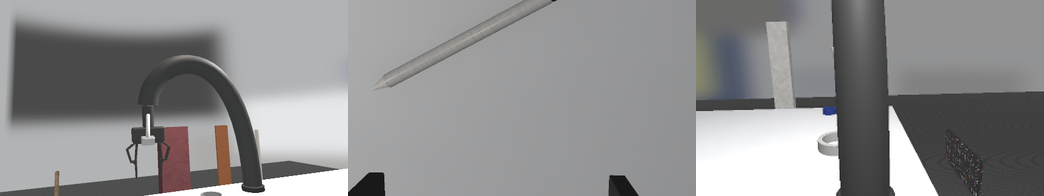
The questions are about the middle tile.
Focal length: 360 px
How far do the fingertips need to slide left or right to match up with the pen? The arm's lateral step to align the jaws with the pen is 1.8 cm to the left.
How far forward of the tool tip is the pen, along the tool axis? For the fingertips to be even with the pen, the arm must advance 8.1 cm.
